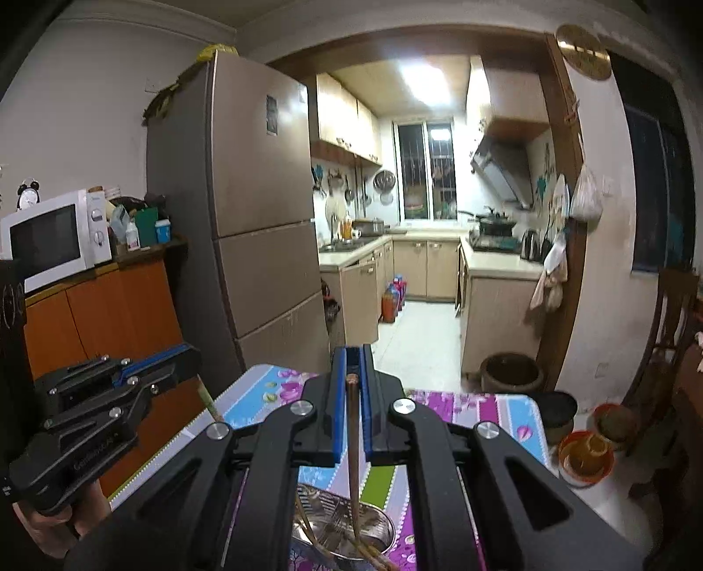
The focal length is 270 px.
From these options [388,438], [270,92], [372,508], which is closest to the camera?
[388,438]

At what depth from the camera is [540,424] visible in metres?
0.420

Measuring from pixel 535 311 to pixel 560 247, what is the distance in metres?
0.458

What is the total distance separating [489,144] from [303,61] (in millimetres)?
1441

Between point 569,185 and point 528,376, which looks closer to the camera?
point 569,185

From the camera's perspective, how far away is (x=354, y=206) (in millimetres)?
3245

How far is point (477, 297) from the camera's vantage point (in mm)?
1439

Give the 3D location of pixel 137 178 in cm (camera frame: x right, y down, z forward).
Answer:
(-102.2, -53.4, 88.5)

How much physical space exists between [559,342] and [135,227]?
6.404 ft

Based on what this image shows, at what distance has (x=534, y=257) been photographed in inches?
58.06

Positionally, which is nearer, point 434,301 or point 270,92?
point 270,92

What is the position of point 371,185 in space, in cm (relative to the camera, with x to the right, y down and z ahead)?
(24.4, -134.6, 327.2)

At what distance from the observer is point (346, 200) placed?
306.1 centimetres

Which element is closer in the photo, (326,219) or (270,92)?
(270,92)

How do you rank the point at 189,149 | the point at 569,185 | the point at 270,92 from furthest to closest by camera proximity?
the point at 569,185
the point at 270,92
the point at 189,149

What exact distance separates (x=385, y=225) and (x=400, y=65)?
6.592ft

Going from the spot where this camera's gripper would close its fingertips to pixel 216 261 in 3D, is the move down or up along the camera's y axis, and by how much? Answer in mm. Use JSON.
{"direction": "up", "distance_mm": 131}

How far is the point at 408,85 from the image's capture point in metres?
1.956

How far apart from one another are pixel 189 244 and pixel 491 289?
1.499 metres

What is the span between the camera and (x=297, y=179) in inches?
42.39

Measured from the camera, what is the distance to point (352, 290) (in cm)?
184.8

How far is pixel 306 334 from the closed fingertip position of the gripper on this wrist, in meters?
1.139

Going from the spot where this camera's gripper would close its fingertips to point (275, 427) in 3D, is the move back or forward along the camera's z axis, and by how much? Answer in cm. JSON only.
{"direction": "back", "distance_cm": 6.2}

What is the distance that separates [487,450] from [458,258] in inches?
115.85

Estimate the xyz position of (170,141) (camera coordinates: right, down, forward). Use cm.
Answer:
(-73.4, -60.0, 77.5)

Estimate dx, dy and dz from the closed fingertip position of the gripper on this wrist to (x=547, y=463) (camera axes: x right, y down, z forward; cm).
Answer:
(36.2, 28.5, 19.3)

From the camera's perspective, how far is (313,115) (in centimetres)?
161.1
